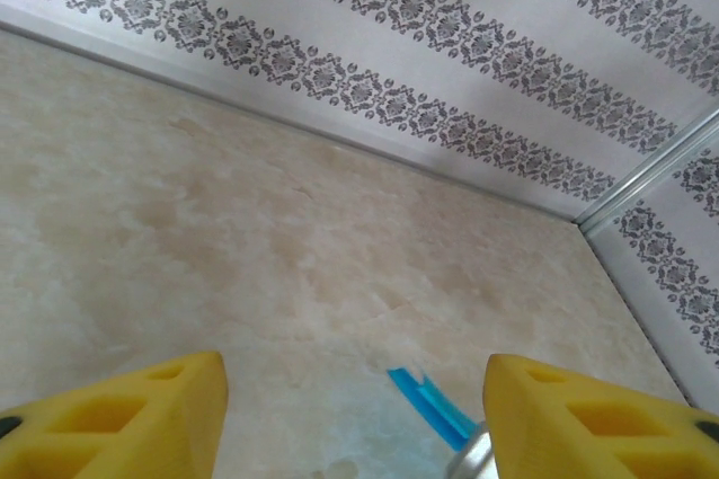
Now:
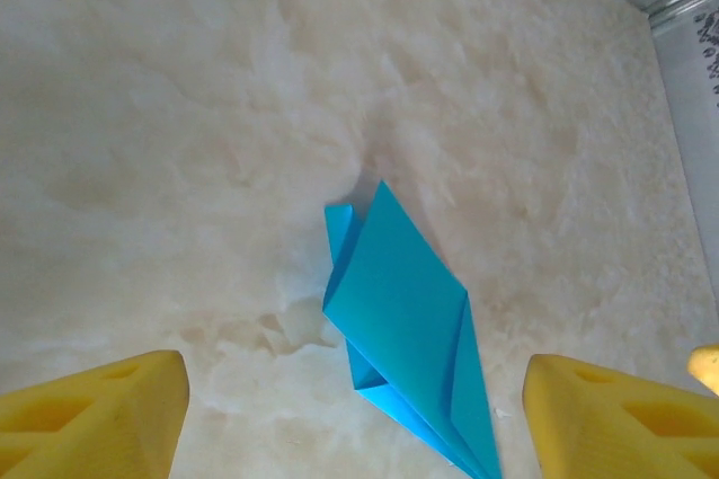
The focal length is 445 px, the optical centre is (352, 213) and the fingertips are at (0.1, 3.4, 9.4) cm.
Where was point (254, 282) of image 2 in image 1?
[306, 449]
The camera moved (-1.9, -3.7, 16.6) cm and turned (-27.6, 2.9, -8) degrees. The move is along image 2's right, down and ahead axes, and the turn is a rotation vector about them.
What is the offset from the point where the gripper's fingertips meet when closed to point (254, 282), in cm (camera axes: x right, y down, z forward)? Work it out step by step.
In image 1: (306, 449)
Lens distortion: small
Without the rotation = (306, 449) rotated by (27.6, -2.9, 8) degrees = (274, 208)
Parallax in y = 208 - 282 = -74 px
Pixels from centre = 208 - 213 = -5 px
Depth = (focal length * move down - pixels from centre * move ahead) / parallax = (445 * (-3.7) - (-5) * 16.6) / (-74) = (-1646.5 - (-83)) / (-74) = -1563.5 / (-74) = 21.1 cm
Right of the camera = (x - centre x) * depth / focal length = (254 - 352) * 21.1 / 445 = -4.6 cm
Down from the camera = (y - centre y) * depth / focal length = (282 - 213) * 21.1 / 445 = 3.3 cm
Offset = (right, down, depth) - fingertips = (-4.6, 3.3, 21.1) - (0.1, 3.4, 9.4) = (-4.7, -0.1, 11.7) cm
Would closing now pinch that exact spot? no
